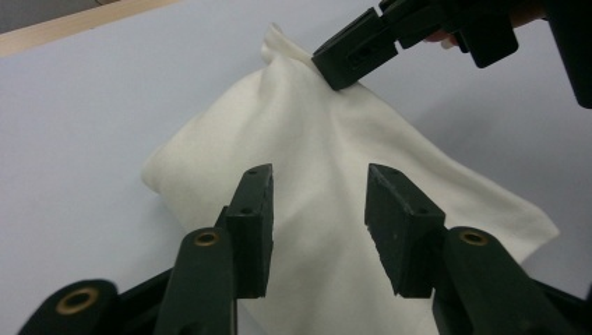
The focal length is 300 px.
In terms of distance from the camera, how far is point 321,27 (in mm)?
337

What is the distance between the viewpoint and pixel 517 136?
0.788 ft

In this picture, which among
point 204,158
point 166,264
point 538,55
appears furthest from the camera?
point 538,55

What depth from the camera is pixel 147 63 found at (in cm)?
28.1

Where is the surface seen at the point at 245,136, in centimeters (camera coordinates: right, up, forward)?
(-2.4, 1.5, 14.4)

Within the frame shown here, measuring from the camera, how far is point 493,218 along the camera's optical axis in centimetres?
18.3

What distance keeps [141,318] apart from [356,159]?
133 mm

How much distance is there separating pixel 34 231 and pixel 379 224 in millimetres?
198

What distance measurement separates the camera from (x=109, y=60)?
11.11 inches

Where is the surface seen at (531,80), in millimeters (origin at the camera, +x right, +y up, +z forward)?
(227, 85, 290)

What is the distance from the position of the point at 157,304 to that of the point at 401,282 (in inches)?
2.26

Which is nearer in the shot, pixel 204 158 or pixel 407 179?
pixel 407 179

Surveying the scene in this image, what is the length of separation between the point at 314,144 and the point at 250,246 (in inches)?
3.63

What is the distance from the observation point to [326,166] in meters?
0.155

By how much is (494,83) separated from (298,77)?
0.740ft

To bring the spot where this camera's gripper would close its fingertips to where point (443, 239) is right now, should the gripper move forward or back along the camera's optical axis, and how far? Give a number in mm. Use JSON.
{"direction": "back", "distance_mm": 42}

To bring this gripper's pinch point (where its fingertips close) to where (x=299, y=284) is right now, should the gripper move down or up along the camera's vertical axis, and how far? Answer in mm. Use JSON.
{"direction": "down", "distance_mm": 42}

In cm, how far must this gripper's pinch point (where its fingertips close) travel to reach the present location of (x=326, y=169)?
4.2

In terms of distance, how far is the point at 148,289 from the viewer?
63 mm

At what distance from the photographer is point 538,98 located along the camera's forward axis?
0.273m

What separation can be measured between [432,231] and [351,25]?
0.119 metres

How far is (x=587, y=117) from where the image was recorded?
258 millimetres

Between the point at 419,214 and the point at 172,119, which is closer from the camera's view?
the point at 419,214

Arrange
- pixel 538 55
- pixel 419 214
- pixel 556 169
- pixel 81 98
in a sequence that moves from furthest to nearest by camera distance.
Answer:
1. pixel 538 55
2. pixel 81 98
3. pixel 556 169
4. pixel 419 214

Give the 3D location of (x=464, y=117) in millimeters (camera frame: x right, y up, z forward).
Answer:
(140, 42, 251)

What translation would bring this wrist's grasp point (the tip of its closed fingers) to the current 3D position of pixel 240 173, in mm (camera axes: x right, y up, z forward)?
(-33, 5, 18)

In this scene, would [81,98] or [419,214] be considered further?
[81,98]
